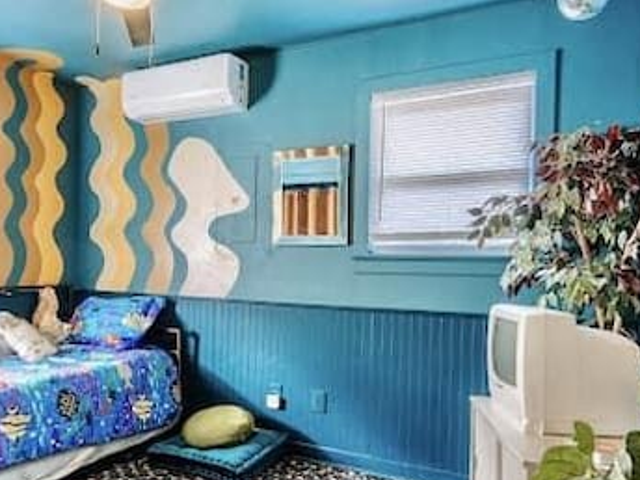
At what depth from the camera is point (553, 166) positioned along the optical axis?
2506 millimetres

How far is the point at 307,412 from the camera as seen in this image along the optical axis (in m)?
3.40

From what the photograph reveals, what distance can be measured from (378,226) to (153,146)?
163cm

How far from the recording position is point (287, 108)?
11.7ft

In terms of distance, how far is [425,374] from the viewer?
3.16m

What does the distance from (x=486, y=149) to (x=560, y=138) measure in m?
0.63

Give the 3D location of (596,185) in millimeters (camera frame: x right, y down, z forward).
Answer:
(984, -195, 2368)

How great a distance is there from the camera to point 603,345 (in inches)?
77.2

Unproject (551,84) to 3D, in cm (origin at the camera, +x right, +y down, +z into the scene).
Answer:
(106, -73, 303)

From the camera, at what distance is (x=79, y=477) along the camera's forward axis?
2854 millimetres

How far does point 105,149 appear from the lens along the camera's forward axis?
4.04 m

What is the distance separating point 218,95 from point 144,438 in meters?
2.05

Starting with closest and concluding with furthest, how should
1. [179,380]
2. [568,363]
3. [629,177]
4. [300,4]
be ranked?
[568,363], [629,177], [300,4], [179,380]

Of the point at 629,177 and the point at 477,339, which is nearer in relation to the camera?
the point at 629,177

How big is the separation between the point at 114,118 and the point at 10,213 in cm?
98

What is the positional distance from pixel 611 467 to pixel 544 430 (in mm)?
615

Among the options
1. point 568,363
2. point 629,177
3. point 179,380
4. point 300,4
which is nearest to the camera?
point 568,363

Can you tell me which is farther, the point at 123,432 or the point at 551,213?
the point at 123,432

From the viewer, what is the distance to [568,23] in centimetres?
302

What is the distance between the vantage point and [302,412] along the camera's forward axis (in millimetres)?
3415

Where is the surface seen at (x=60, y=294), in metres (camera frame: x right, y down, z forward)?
(-1.87, 0.39, 3.97)

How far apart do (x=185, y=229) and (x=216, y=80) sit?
38.6 inches
